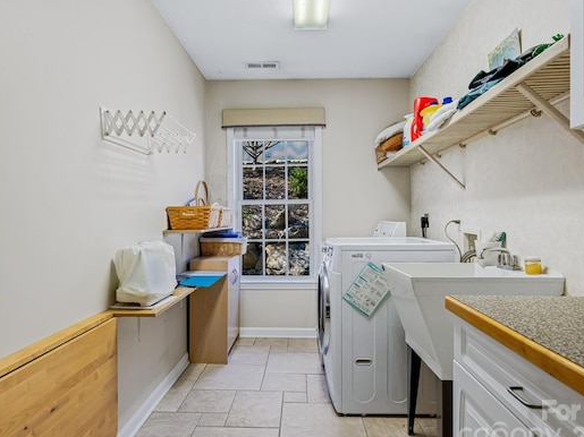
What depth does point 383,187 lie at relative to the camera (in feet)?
12.2

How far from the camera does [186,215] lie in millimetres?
2575

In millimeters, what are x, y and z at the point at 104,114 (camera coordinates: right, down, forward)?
(-872, -483, 1756)

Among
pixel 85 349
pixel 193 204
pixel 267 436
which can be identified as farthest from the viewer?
pixel 193 204

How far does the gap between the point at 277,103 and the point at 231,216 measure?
1224mm

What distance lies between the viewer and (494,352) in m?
0.90

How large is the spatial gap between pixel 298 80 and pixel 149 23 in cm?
169

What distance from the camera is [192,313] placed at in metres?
3.14

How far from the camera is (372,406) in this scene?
2.27 m

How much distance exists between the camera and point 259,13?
2538 millimetres

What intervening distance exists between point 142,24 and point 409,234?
9.26 feet

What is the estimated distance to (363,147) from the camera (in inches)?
147

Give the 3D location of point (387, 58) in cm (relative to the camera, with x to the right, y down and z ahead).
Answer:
(83, -139, 325)

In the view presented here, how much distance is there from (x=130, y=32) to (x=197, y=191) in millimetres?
1425

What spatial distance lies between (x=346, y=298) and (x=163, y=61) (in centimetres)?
201

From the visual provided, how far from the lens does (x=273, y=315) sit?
3757mm

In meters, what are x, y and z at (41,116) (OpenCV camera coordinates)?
(-0.88, -0.36, 1.33)

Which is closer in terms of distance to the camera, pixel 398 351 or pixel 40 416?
pixel 40 416

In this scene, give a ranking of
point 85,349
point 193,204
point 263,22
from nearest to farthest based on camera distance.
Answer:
point 85,349 < point 263,22 < point 193,204

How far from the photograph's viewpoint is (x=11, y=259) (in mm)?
1180

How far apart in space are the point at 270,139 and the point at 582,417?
3425 mm

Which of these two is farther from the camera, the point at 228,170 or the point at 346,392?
the point at 228,170

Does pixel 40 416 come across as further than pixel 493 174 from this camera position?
No
